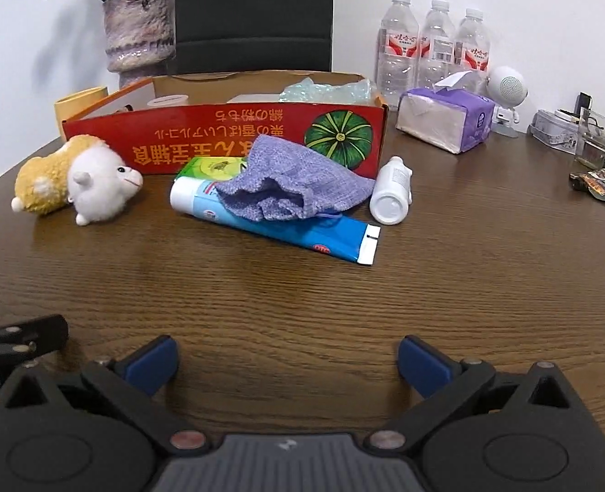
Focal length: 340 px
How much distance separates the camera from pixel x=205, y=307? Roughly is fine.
18cm

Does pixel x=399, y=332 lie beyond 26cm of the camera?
no

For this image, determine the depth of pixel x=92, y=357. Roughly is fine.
14cm

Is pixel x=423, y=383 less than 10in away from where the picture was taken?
yes

